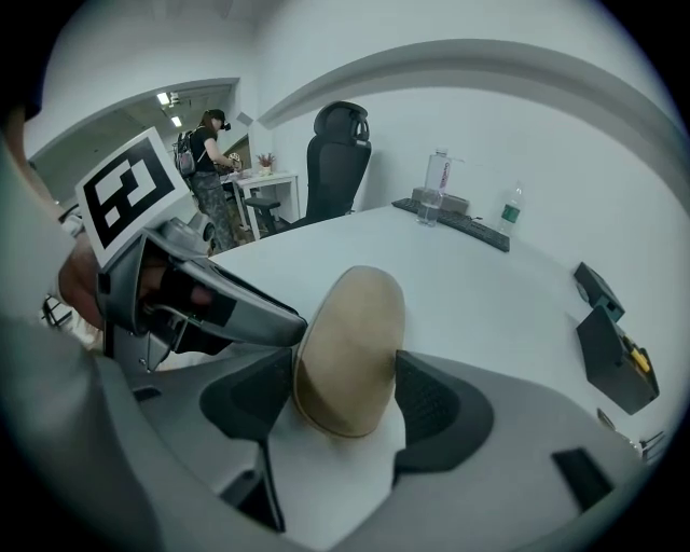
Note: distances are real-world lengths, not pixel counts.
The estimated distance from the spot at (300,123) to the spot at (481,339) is 1859 millimetres.
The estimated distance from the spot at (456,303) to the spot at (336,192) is 725 millimetres.
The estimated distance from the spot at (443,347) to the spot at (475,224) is 528 millimetres.
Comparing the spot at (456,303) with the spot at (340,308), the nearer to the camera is the spot at (340,308).
